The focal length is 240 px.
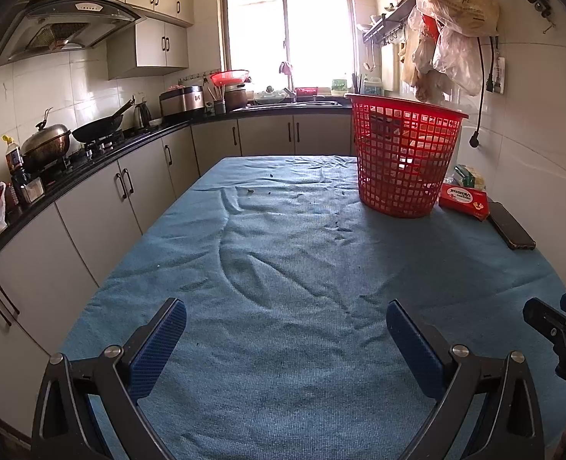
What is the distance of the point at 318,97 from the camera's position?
1.687m

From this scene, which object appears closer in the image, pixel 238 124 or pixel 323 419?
pixel 323 419

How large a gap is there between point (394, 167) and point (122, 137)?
54.12 inches

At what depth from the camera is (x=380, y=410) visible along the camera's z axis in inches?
4.89

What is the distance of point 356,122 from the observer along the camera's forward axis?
0.323 m

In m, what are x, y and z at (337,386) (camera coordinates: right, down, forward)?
(0.040, 0.119, 0.147)

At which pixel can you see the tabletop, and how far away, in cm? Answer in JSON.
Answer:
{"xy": [288, 267], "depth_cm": 26.7}

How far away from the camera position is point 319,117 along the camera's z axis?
4.402ft

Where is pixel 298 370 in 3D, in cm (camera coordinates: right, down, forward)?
(1.2, 11.1, 16.2)

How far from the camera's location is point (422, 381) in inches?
2.46

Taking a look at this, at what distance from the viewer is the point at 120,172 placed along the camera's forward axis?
86.6cm

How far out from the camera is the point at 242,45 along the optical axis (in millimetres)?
1590

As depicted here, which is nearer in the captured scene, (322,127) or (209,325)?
(209,325)

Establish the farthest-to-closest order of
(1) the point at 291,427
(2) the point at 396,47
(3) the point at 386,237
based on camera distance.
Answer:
(2) the point at 396,47
(3) the point at 386,237
(1) the point at 291,427

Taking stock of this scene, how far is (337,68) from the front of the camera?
1611 millimetres

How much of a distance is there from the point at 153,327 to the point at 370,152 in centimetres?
33.9

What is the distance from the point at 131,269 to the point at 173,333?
229 mm

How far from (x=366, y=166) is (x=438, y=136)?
12.6 centimetres
